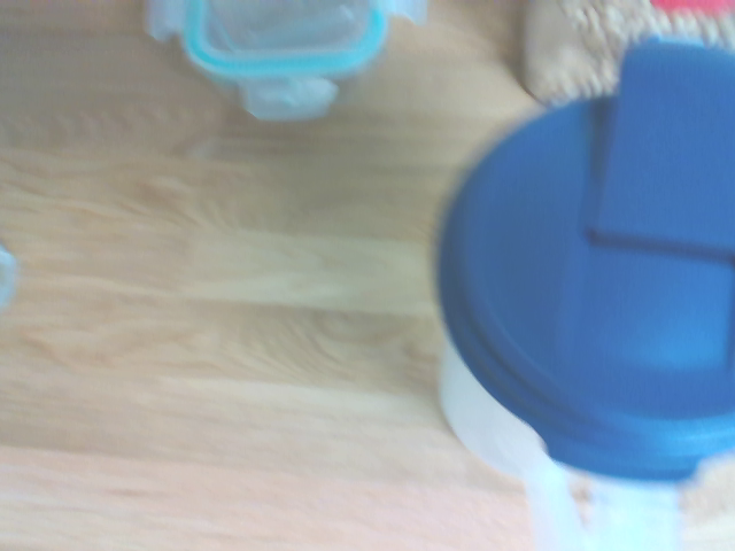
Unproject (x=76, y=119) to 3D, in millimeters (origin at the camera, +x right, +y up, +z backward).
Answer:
(-201, 103, -482)

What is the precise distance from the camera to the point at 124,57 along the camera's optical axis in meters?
0.498

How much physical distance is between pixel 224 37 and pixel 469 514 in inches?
12.77

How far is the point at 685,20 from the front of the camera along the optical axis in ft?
1.451

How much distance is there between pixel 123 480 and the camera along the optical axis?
0.400m

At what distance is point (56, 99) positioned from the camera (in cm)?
48.9

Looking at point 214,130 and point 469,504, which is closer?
point 469,504

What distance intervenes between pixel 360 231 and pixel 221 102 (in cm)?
13.7

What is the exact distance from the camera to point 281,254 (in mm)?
442

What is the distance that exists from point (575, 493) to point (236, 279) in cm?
23.5

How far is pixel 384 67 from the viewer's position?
486 mm

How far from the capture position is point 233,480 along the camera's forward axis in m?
0.397

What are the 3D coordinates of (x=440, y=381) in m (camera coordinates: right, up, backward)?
(0.042, -0.065, -0.405)

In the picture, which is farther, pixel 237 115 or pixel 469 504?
pixel 237 115

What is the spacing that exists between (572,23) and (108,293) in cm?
34.1

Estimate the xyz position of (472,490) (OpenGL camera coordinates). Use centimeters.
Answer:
(5.8, -12.4, -39.0)

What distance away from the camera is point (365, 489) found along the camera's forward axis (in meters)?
0.393

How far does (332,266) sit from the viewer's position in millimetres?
438

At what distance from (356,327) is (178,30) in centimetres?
25.1

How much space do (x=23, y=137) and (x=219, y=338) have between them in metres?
0.203
